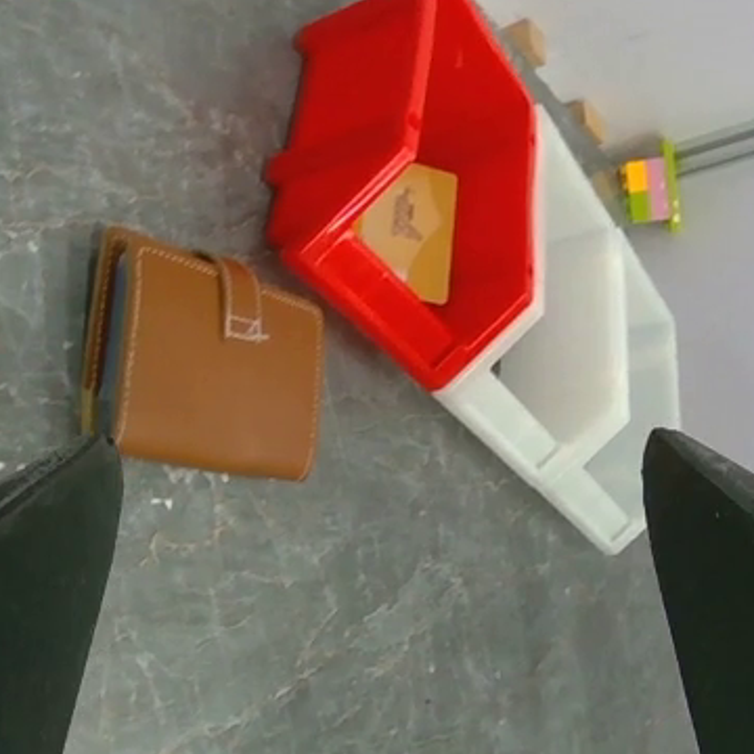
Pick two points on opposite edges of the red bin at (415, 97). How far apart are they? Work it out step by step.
Real span ≈ 17.6 cm
Edges: (308, 28), (513, 319)
Span in pixels = sqrt((513 - 308)^2 + (319 - 28)^2) = 356 px
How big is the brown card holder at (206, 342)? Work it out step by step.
Real span ≈ 7.5 cm
Edges: (189, 465), (219, 257)
Span in pixels = sqrt((219 - 189)^2 + (465 - 257)^2) = 210 px
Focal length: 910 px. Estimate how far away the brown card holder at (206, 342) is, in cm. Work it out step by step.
Depth = focal length * real span / span in pixels = 910 * 7.5 / 210 = 32.5 cm
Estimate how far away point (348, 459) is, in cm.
41.8
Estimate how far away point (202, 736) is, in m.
0.31
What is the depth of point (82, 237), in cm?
31.1
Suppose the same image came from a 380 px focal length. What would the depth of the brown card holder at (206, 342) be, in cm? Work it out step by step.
Depth = focal length * real span / span in pixels = 380 * 7.5 / 210 = 13.6 cm
